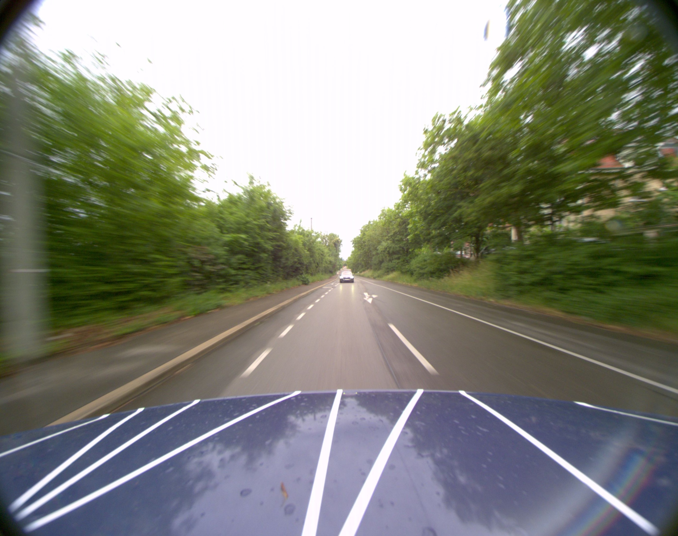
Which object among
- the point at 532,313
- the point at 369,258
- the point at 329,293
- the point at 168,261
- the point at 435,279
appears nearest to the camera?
the point at 168,261

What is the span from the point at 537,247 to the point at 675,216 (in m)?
25.2

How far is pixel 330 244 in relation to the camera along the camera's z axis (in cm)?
6113

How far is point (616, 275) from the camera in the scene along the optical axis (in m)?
7.11

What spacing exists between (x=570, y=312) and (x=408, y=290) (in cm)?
1124

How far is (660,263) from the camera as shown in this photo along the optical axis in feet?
21.7

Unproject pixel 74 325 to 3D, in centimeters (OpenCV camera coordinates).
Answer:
(-516, 106, 462)

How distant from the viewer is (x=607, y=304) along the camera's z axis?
691 cm

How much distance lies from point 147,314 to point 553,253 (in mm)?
12989

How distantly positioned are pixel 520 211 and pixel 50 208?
1562cm

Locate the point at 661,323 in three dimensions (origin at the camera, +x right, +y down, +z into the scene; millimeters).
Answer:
(7431, 1218, 5509)

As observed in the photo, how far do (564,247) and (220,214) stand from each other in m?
15.4

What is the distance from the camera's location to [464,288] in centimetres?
1440

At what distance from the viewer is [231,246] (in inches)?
425

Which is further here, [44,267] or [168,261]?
[168,261]

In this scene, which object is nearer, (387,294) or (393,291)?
(387,294)

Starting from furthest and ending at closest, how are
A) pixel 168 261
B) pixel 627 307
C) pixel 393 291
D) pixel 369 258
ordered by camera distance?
pixel 369 258
pixel 393 291
pixel 168 261
pixel 627 307

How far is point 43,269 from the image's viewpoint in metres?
3.94

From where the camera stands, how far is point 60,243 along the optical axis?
4.29 meters

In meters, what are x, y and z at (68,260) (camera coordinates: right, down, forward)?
(-5.01, -0.20, 4.39)

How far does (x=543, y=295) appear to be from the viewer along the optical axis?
8.72 m

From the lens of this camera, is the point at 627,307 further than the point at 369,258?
No

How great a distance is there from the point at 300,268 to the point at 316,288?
15.1 ft
